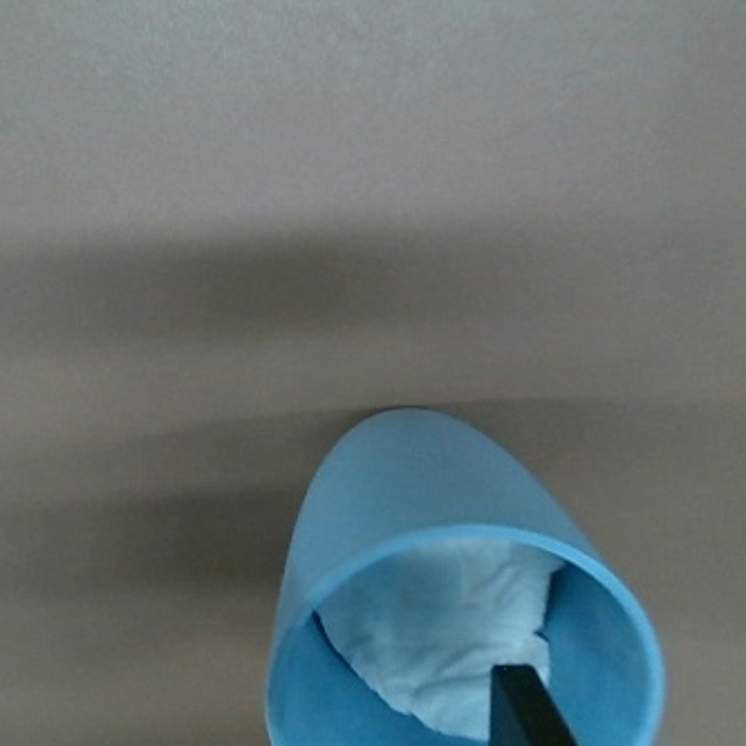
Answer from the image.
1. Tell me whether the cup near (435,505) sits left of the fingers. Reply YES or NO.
NO
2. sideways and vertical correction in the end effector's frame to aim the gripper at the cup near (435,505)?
right 3.9 centimeters, up 3.0 centimeters
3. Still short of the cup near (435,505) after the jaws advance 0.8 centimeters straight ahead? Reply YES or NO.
YES
